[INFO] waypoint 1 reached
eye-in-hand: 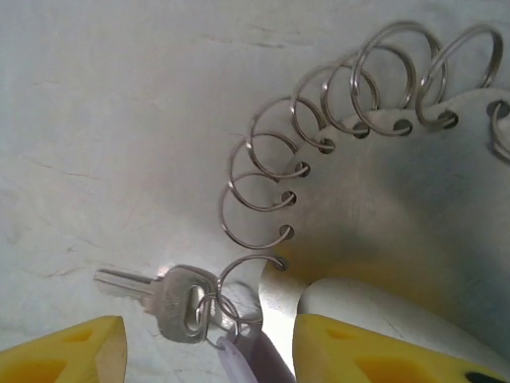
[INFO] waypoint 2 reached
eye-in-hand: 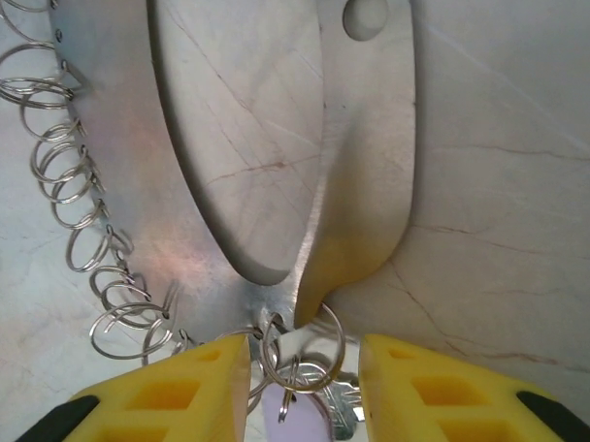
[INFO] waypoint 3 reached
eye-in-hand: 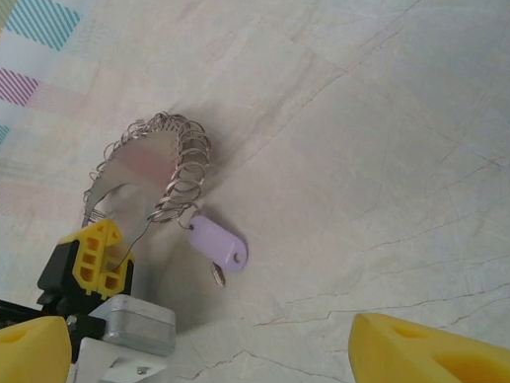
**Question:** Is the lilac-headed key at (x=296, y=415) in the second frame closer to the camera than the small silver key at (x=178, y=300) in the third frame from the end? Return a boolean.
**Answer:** true

